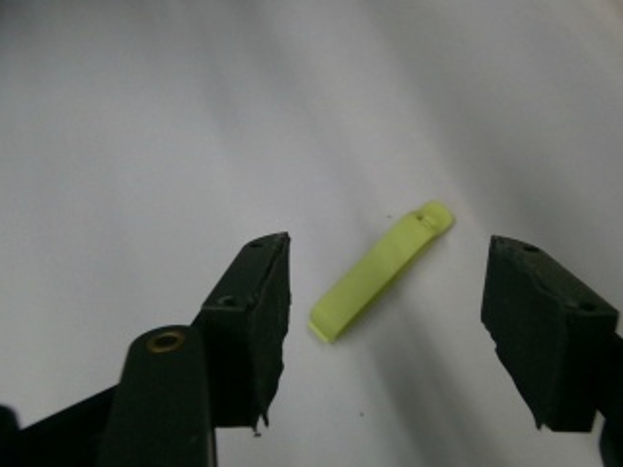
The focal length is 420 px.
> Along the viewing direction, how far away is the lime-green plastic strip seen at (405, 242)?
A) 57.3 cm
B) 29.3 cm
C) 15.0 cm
C) 15.0 cm
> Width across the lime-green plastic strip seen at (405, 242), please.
1.4 cm.
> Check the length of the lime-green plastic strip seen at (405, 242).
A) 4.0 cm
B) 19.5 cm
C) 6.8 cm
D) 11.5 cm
C) 6.8 cm
